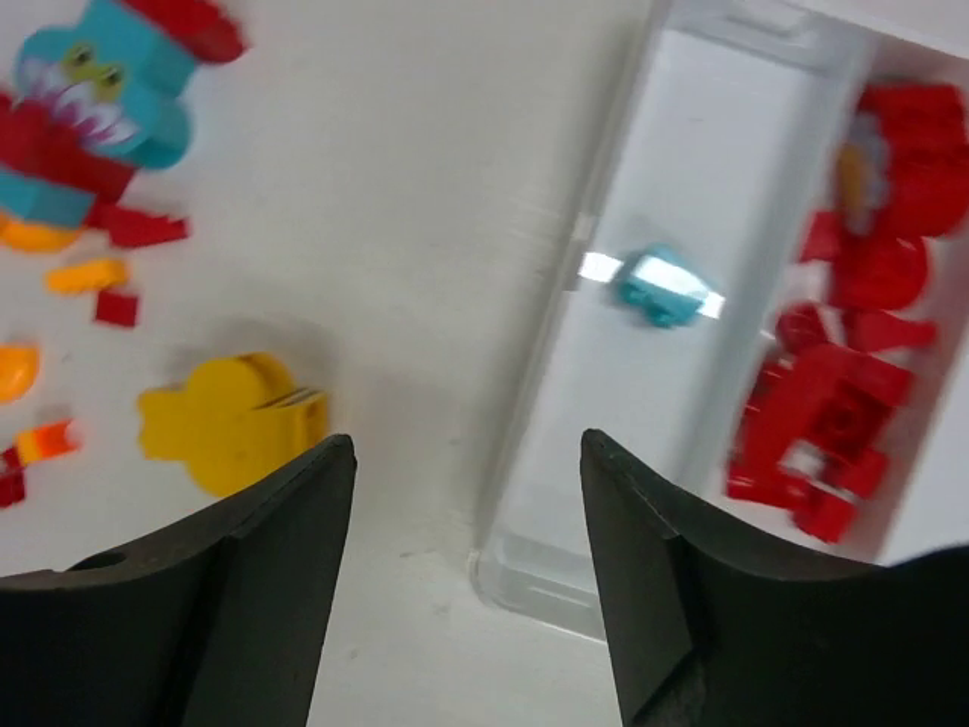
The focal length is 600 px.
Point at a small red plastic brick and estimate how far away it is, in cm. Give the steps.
Location: (115, 309)
Opposite edges: (97, 305), (136, 311)
Span in the image = √((136 − 97)² + (311 − 305)²) = 39 px
Physical span ≈ 1.7 cm
Depth = focal length × physical span ÷ span in the image = 600 × 1.7 ÷ 39 = 26.2 cm
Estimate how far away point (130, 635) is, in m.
0.057
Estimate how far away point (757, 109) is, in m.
0.263
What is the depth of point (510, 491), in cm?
28.4
